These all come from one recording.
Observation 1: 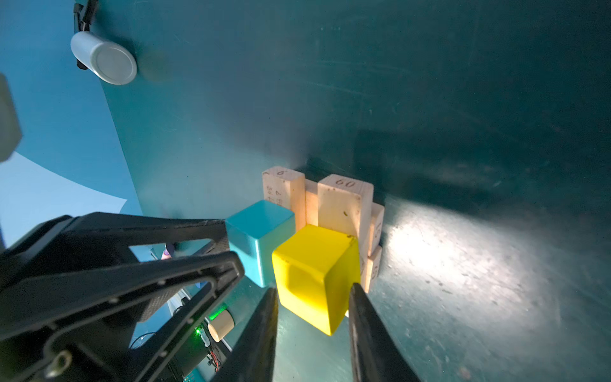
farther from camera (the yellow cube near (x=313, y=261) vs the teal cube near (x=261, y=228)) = teal cube
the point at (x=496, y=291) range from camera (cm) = 10
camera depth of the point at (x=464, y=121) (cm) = 9
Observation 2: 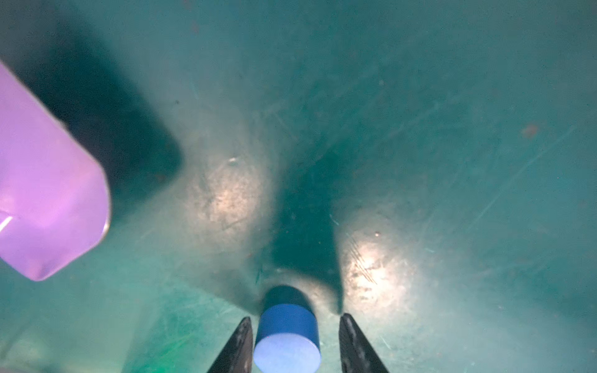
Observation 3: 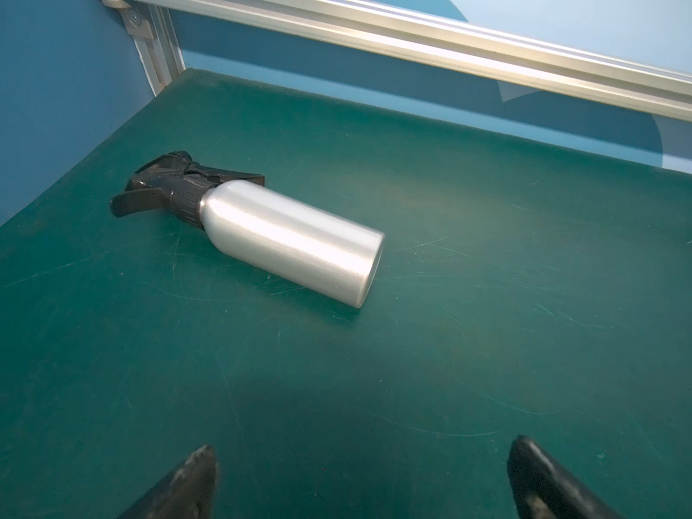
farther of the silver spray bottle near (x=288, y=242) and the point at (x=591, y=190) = point at (x=591, y=190)
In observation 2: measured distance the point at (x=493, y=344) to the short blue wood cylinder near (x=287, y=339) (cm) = 10
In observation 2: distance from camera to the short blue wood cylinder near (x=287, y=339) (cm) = 8
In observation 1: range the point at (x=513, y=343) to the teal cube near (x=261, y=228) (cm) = 13
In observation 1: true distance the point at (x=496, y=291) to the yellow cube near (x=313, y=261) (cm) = 9
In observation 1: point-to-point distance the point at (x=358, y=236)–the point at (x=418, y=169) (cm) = 4
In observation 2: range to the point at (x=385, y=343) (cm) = 10
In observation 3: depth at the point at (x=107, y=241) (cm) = 20
